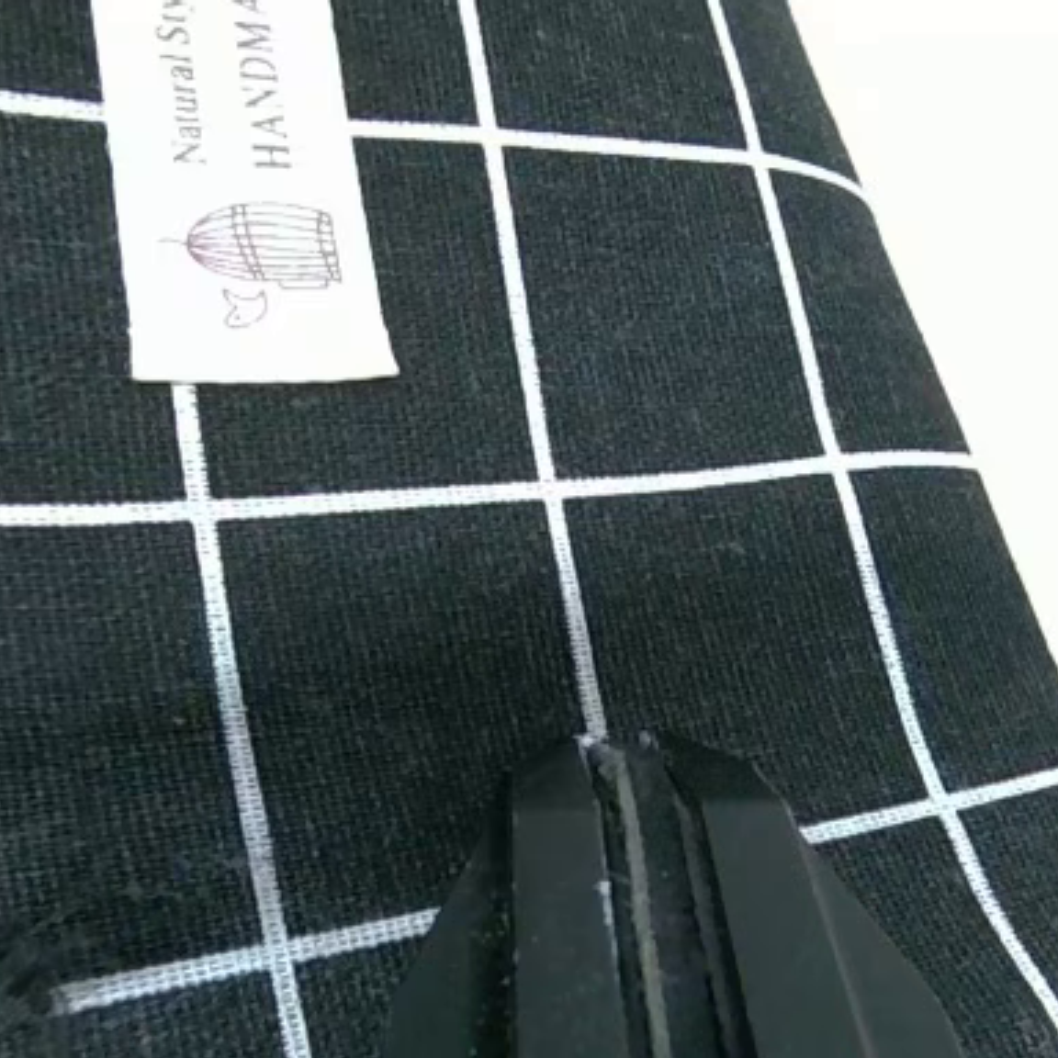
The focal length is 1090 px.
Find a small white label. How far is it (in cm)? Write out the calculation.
Pixel: (241, 221)
Edges: (117, 202), (355, 175)
Size in the image = sqrt((355 - 117)^2 + (202 - 175)^2) = 240 px
Physical size ≈ 2.4 cm
Depth = focal length * physical size / size in the image = 1090 * 2.4 / 240 = 10.9 cm
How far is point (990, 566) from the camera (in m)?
0.128
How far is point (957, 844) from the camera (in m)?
0.116
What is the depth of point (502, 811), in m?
0.084
